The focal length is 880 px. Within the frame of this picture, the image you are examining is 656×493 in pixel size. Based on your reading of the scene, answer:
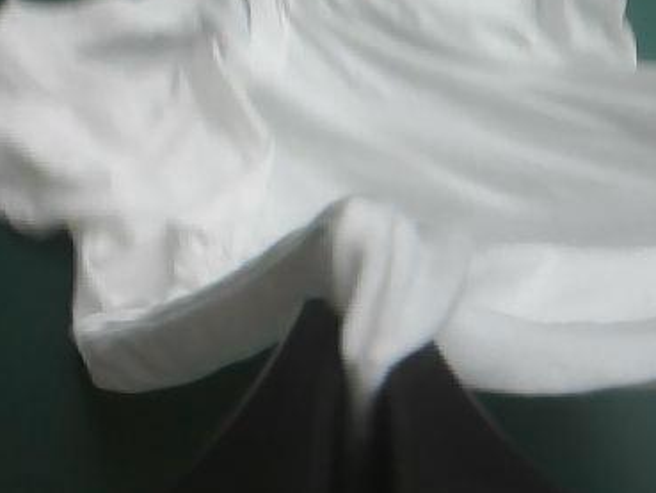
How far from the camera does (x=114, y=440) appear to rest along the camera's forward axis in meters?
0.461

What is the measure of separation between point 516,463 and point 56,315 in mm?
425

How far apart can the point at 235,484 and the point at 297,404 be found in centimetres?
1.5

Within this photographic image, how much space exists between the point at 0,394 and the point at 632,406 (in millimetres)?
339

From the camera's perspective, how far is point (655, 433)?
512mm

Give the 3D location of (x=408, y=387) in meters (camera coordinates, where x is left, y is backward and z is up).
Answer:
(-0.008, -0.094, -0.014)

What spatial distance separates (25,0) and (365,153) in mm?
223

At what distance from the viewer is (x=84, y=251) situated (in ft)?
1.544

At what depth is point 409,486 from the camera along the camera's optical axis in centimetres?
7.7

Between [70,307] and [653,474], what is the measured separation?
0.329 m

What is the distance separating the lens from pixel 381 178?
49.9cm

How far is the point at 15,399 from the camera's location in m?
0.458

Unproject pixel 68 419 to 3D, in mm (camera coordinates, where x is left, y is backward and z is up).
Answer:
(128, -459, -84)

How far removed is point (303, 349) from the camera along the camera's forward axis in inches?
4.01

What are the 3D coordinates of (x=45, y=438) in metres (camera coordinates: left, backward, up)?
(0.138, -0.455, -0.092)

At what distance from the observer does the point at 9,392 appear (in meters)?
0.459

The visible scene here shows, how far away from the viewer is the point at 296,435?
0.280 feet
